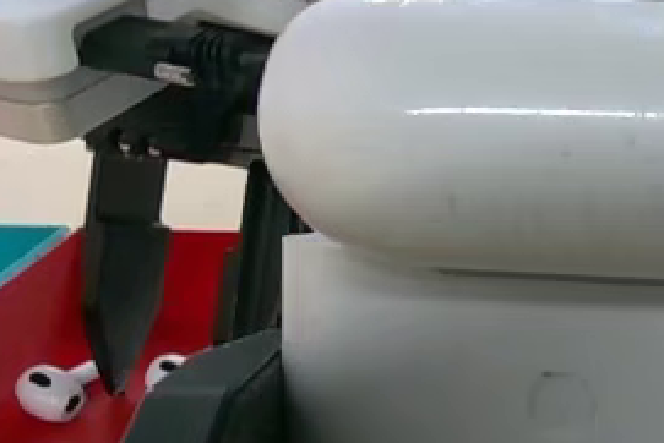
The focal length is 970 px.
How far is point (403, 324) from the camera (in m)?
0.081
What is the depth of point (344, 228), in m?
0.078
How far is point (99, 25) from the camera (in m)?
0.182
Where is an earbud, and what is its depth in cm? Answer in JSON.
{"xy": [50, 392], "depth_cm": 29.5}
